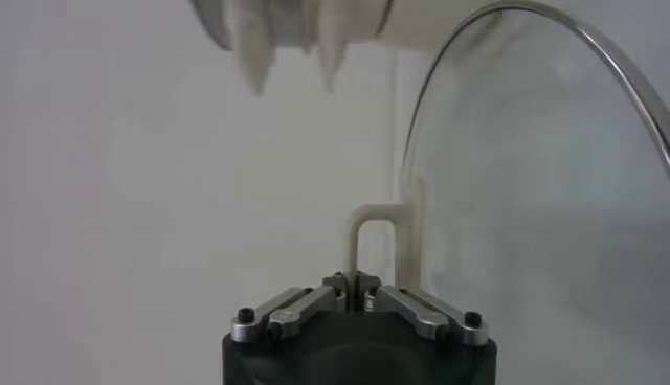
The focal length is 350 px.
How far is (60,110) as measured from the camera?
554 mm

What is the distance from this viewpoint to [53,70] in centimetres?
55.2

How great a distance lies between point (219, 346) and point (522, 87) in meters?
0.578

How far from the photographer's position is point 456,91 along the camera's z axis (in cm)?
33.2

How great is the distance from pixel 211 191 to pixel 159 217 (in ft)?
0.314

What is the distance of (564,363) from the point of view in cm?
19.3

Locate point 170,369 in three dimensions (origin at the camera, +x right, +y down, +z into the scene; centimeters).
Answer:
(-28.1, 29.7, 57.6)

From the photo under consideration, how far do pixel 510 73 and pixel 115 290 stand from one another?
63.8 cm

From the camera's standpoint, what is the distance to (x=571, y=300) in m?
0.188

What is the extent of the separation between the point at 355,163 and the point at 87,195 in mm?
444

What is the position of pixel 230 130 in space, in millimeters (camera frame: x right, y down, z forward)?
(-174, -105, 566)

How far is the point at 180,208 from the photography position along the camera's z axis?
567mm

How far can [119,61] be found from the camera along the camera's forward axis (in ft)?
1.820

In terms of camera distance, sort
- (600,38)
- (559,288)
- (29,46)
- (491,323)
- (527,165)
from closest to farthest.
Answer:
(600,38), (559,288), (527,165), (491,323), (29,46)

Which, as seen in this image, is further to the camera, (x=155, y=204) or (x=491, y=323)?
(x=155, y=204)

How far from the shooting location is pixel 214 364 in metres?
0.579

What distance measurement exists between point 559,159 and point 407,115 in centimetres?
31.4

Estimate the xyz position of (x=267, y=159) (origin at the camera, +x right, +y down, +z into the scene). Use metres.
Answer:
(-0.114, -0.057, 0.570)

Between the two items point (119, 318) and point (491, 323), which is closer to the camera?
point (491, 323)

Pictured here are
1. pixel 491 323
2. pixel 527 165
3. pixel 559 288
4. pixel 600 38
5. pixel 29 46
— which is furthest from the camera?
pixel 29 46

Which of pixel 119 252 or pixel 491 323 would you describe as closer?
pixel 491 323

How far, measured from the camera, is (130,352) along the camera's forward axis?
1.877 feet

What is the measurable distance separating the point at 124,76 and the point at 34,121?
0.533 ft
